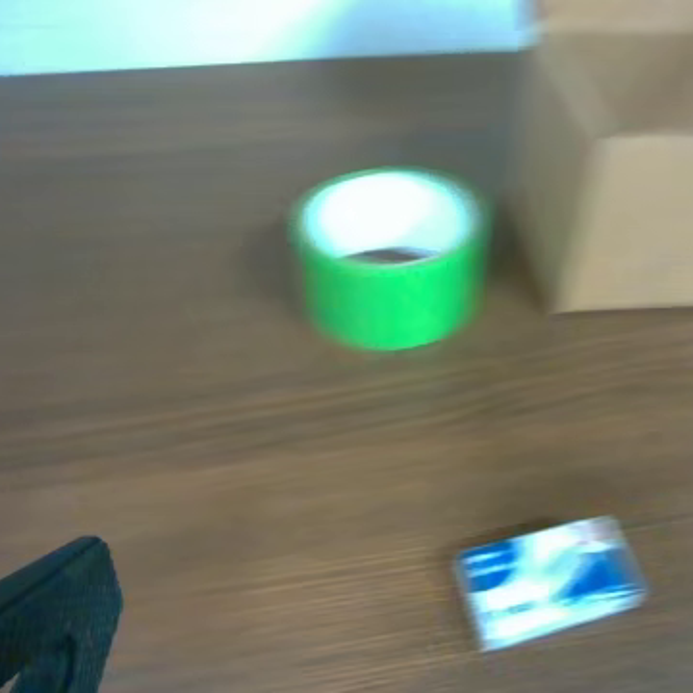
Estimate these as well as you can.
### How far away does the green tape roll sit from the point where this was shot?
[A] 107 millimetres
[B] 353 millimetres
[C] 59 millimetres
[D] 194 millimetres
B

### do i go right to grab the green tape roll?
[A] No
[B] Yes
A

